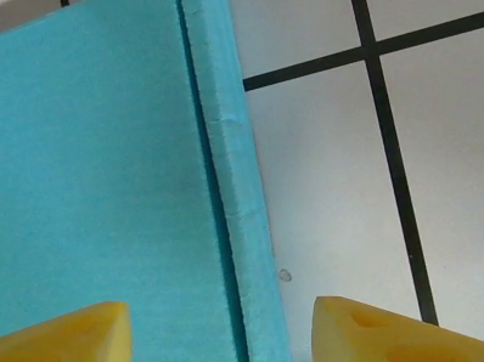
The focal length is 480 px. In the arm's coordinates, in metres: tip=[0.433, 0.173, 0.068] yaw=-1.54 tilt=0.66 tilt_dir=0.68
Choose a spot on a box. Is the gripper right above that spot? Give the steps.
Box: at (27, 179)
Spot straight below the gripper: (296, 270)
Gap right in the image: about -0.075 m
Gap up in the image: about 0.028 m
Image right, in the arm's axes = (cos(yaw), sin(yaw)) = (cos(-1.54), sin(-1.54)) = (0.031, -1.000)
Image up, in the arm's axes = (-sin(yaw), cos(yaw)) = (1.000, 0.031)
Move = gap right * image right + gap up * image up = -0.075 * (0.031, -1.000) + 0.028 * (1.000, 0.031) = (0.026, 0.076) m
Goal = tip + move = (0.433, 0.173) + (0.026, 0.076) = (0.459, 0.249) m
Distance to move = sqrt(0.026^2 + 0.076^2) = 0.080 m
Lined up (within 0.02 m)? 0.080 >= 0.02, so no
